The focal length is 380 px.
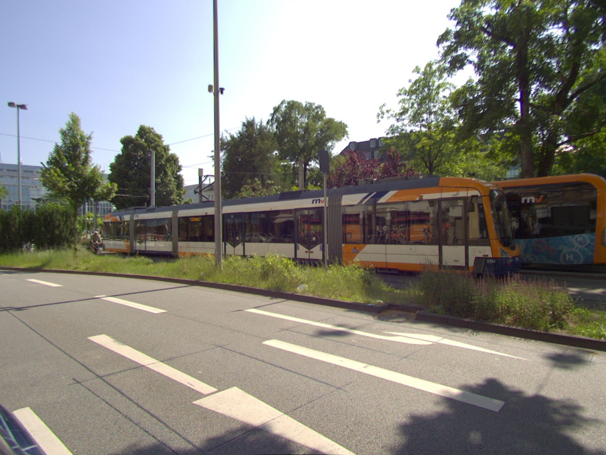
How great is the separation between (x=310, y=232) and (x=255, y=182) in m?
18.5

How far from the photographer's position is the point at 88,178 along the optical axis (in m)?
18.4

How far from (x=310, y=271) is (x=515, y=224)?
740 centimetres

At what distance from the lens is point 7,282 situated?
41.0 feet

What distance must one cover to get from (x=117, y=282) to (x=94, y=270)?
3.57m

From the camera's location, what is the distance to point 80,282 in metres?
12.4

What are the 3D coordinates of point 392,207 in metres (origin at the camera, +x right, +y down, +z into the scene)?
(3.68, -0.79, 15.61)

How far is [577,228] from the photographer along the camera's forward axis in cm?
1270

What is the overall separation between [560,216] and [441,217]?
4.73 m

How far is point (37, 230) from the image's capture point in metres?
21.5

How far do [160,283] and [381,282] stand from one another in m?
6.86

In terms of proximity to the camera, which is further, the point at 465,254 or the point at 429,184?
the point at 429,184

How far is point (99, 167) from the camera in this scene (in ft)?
60.0

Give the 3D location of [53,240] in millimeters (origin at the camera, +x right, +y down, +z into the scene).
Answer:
(-14707, 730, 22103)

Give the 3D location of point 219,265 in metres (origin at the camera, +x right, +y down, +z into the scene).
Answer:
(-2.61, 1.17, 11.82)

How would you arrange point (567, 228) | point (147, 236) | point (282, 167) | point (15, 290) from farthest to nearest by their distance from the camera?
point (282, 167)
point (147, 236)
point (567, 228)
point (15, 290)

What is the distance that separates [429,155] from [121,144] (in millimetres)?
38319

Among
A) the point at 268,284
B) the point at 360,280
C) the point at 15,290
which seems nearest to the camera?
the point at 360,280

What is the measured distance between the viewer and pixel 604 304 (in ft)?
25.8

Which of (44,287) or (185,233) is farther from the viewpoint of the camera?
(185,233)

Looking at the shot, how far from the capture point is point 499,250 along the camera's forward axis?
36.2 feet

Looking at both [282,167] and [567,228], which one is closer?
[567,228]

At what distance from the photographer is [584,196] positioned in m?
12.6
